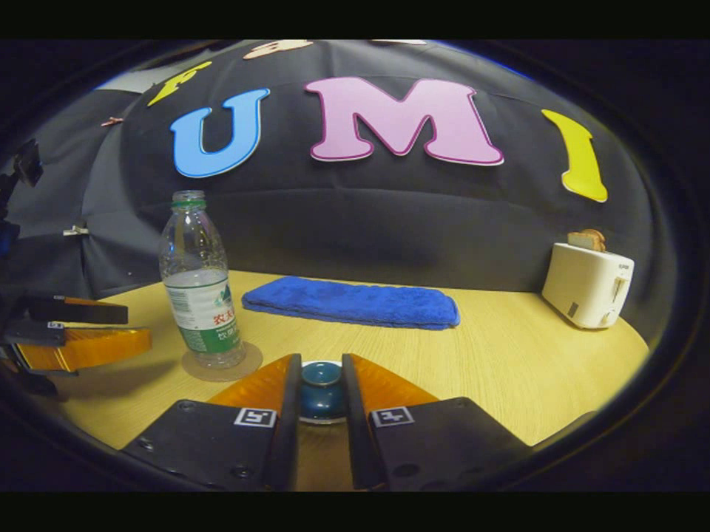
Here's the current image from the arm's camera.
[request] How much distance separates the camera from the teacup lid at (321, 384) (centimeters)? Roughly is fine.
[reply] 11 centimeters
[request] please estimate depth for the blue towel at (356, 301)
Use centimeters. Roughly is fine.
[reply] 37 centimeters
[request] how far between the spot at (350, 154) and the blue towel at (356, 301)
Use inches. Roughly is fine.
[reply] 13 inches
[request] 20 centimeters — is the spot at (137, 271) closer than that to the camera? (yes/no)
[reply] no
